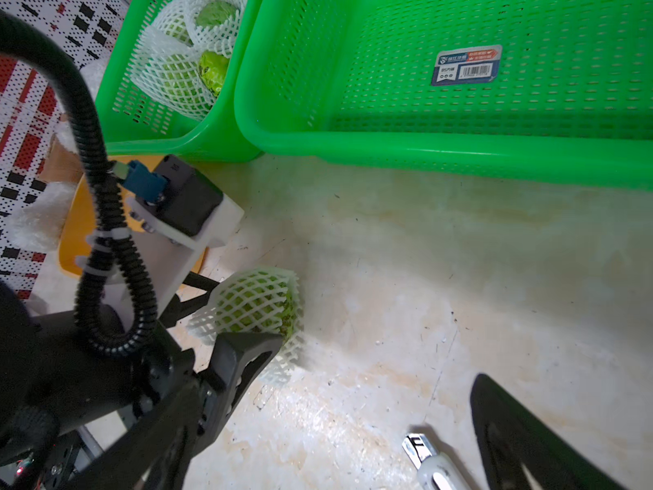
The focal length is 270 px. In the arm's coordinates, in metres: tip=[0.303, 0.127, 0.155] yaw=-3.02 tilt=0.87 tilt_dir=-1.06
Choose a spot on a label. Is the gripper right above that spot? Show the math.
Label: pixel (467, 65)
Spot straight below the gripper: (405, 364)
Gap right in the picture: about 0.077 m
Gap up in the picture: about 0.238 m
Picture right, in the arm's axes = (cos(yaw), sin(yaw)) = (cos(-3.02), sin(-3.02)) = (-0.993, -0.121)
Picture up, in the arm's axes = (-sin(yaw), cos(yaw)) = (0.121, -0.993)
Move = gap right * picture right + gap up * picture up = 0.077 * (-0.993, -0.121) + 0.238 * (0.121, -0.993) = (-0.048, -0.246) m
Goal = tip + move = (0.303, 0.127) + (-0.048, -0.246) = (0.255, -0.119) m
Distance to move = sqrt((-0.048)^2 + (-0.246)^2) = 0.251 m
Lined up (within 0.02 m)? 0.251 >= 0.02, so no
